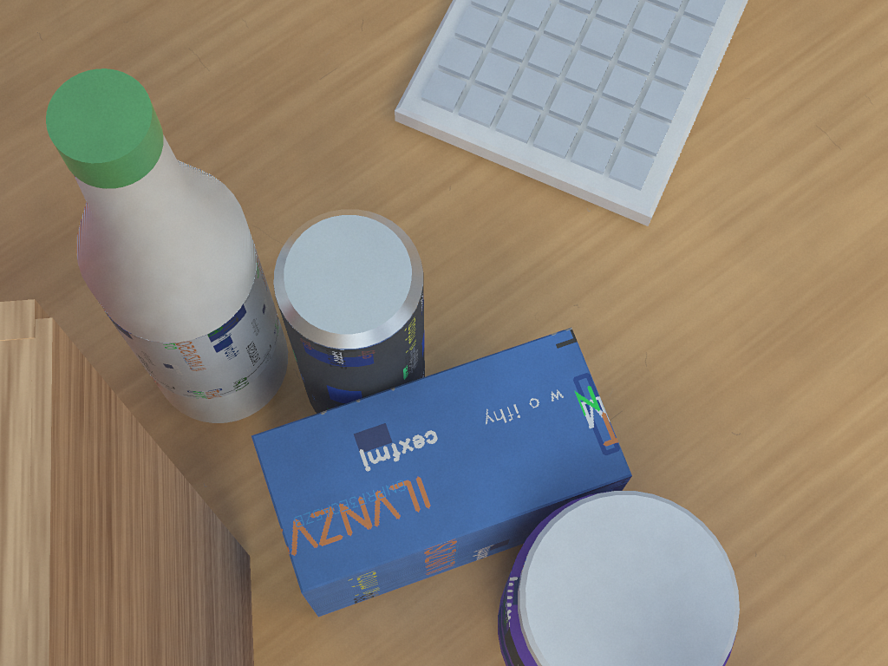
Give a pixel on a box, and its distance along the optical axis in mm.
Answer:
(438, 470), 498 mm

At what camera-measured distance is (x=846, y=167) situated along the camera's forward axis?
0.63 meters

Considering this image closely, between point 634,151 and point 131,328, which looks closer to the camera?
point 131,328

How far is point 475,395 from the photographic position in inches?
19.98

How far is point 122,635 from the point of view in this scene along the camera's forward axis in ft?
1.02

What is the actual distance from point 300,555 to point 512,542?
0.10m

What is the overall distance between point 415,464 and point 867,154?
11.14 inches

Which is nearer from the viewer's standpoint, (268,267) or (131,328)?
(131,328)

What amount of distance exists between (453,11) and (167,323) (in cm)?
25.5

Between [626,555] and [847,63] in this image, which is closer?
[626,555]

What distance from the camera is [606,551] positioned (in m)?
0.47

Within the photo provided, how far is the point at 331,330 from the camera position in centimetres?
45.7

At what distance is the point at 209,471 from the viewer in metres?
0.58

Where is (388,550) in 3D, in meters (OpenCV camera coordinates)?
(-0.020, 0.080, 0.488)

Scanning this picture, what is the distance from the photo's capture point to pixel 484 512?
0.49 m

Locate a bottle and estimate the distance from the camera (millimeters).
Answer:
[167,253], 428 millimeters

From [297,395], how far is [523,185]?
0.14 meters

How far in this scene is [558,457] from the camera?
0.50 metres

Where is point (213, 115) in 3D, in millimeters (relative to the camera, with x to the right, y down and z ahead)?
(-110, -104, 632)
